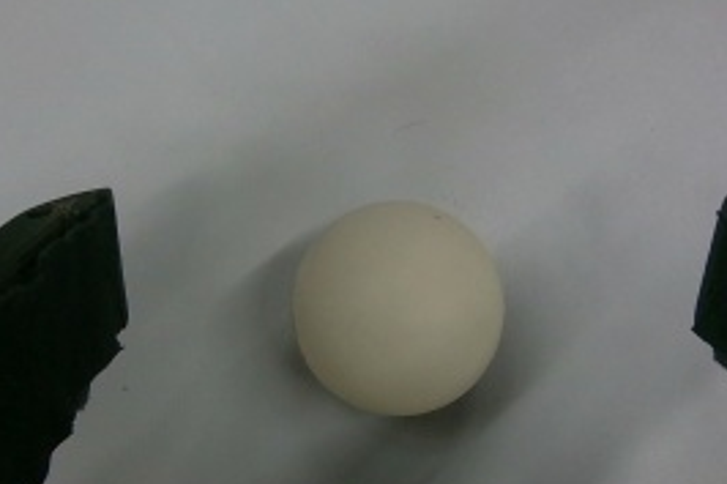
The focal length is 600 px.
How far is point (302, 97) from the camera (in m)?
0.157
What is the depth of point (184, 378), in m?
0.127
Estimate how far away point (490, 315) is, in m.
0.105
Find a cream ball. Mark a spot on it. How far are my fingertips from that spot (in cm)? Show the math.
Where the fingertips would meet: pixel (405, 234), depth ≈ 11.4 cm
Cream ball: pixel (397, 307), depth ≈ 9.8 cm
Forward = object depth - fingertip depth = 9.8 - 11.4 = -1.6 cm
Right of the fingertips ≈ -0.3 cm
Down from the fingertips ≈ 1.1 cm
Total distance = √(forward² + right² + down²) = √((-1.6)² + (-0.3)² + 1.1²) = 2.0 cm
